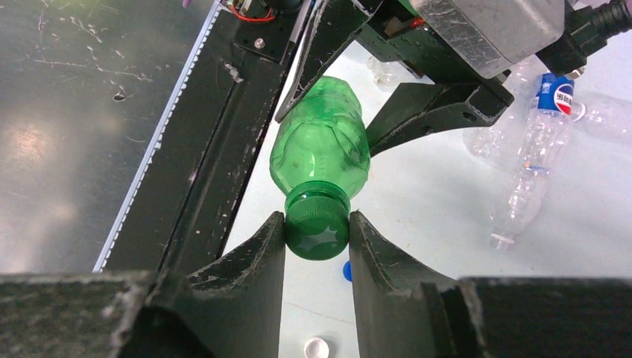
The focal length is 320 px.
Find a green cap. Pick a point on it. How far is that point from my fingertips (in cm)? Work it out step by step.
Where the fingertips would meet: pixel (317, 218), depth ~ 14.9 cm
Green cap: pixel (317, 212), depth ~ 13.7 cm
Ahead = object depth - fingertip depth = 13.7 - 14.9 = -1.2 cm
Right of the fingertips ~ 0.0 cm
Down from the fingertips ~ -0.4 cm
Total distance = sqrt(ahead**2 + right**2 + down**2) = sqrt((-1.2)**2 + 0.0**2 + (-0.4)**2) = 1.3 cm
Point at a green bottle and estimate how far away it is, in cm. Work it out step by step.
Position in the image: (321, 156)
Edges: (271, 153), (365, 181)
Apparent span = sqrt((365 - 271)**2 + (181 - 153)**2) = 98 px
Actual span ~ 5.7 cm
Depth = focal length * actual span / apparent span = 320 * 5.7 / 98 = 18.6 cm
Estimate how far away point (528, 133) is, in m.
0.49
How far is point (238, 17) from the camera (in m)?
0.46
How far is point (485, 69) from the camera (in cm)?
10.4
